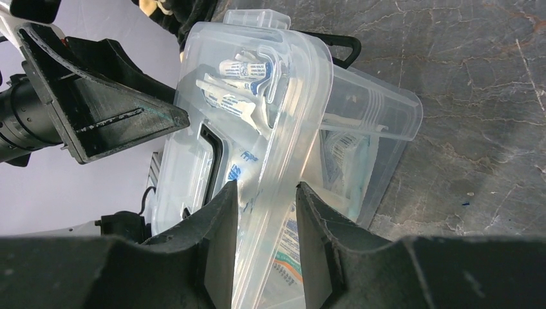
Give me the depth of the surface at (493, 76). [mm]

Looks like 174 mm.

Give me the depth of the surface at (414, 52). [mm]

Looks like 216 mm.

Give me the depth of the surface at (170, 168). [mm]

Looks like 260 mm.

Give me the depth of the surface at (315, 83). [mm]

Looks like 133 mm.

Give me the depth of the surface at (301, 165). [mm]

Looks like 145 mm.

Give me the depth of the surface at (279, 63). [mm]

Looks like 148 mm.

